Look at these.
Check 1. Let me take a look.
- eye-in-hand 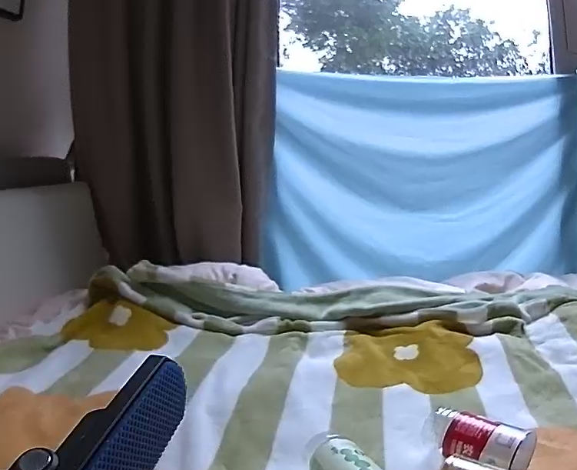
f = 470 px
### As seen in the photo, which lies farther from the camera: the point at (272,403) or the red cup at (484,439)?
point at (272,403)

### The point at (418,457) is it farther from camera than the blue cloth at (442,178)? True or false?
false

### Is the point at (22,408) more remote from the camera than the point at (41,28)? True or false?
false

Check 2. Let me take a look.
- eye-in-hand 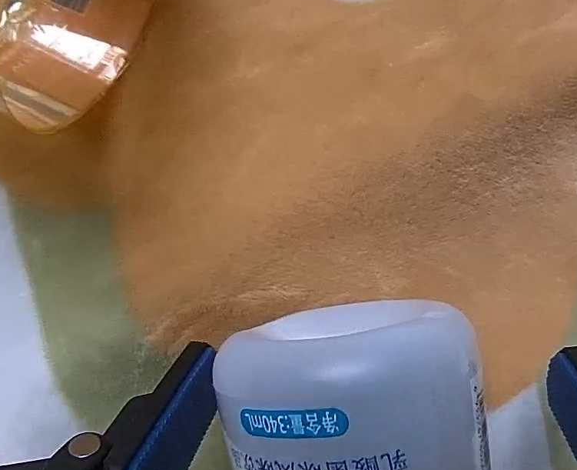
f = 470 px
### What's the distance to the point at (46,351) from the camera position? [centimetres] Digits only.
12.8

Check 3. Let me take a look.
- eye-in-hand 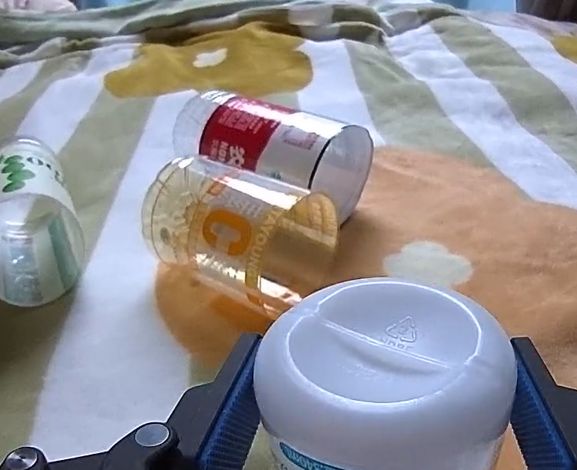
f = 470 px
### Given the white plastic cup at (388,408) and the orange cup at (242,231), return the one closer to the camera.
white plastic cup

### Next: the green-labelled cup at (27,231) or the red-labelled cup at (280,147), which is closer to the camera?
green-labelled cup

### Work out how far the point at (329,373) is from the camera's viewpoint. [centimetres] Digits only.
9.4

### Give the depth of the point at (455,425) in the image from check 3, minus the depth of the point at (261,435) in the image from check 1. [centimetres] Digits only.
-49.4

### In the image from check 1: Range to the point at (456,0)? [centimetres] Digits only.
123.1

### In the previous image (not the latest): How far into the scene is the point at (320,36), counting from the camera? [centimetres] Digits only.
11.4

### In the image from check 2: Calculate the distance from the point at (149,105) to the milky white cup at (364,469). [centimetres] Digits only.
10.1

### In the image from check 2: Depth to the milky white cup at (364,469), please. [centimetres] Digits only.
7.8

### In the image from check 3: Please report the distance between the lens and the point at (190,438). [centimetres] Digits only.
8.3

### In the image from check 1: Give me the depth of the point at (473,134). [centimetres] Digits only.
125.7

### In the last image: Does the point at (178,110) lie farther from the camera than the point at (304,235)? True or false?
true

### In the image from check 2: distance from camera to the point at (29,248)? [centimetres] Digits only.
12.6

